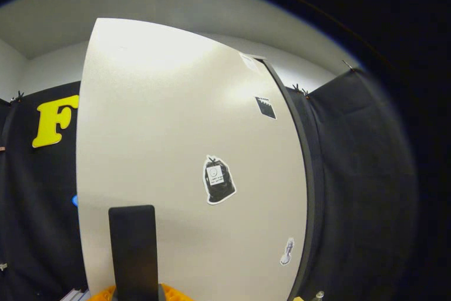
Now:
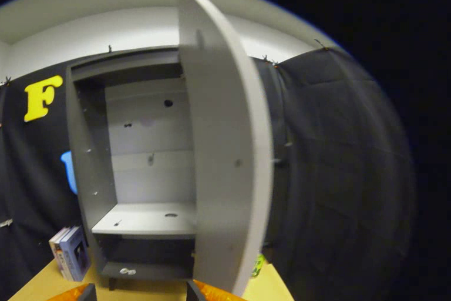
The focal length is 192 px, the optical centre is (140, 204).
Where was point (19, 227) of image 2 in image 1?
[14, 273]
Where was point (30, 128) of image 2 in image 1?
[38, 157]
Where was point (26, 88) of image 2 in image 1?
[40, 106]
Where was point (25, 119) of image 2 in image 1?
[34, 144]
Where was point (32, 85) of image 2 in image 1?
[47, 104]
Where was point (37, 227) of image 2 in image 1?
[37, 276]
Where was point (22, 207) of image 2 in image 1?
[20, 251]
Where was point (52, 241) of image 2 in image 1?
out of view
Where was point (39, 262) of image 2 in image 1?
out of view
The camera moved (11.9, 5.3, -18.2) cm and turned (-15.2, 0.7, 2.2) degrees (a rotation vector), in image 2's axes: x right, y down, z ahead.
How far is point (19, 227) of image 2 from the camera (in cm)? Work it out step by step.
In image 1: (14, 273)
Lens distortion: too large to triangulate
Depth by eye ≈ 105.4 cm
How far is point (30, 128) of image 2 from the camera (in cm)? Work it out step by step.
In image 1: (38, 157)
Lens distortion: too large to triangulate
Depth by eye ≈ 88.9 cm
